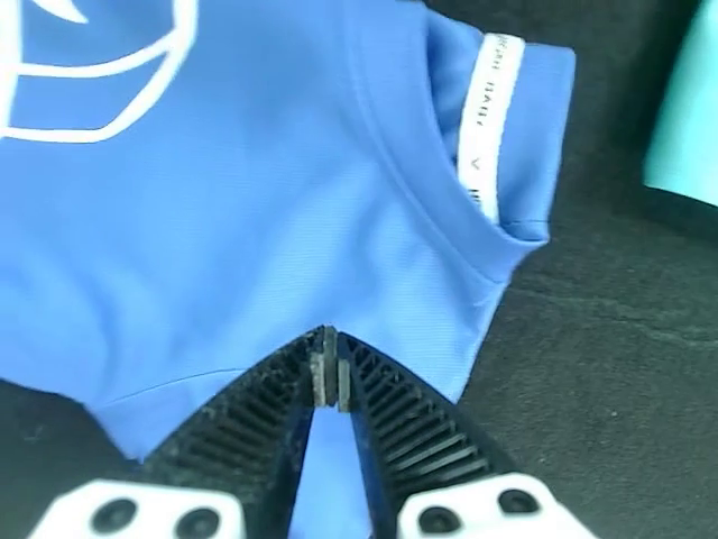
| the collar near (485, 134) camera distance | 15.3 cm |
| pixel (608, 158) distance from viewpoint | 18.1 cm |
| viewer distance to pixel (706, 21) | 14.9 cm |
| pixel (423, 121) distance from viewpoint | 15.2 cm |
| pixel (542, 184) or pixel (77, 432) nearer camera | Pixel (542, 184) |
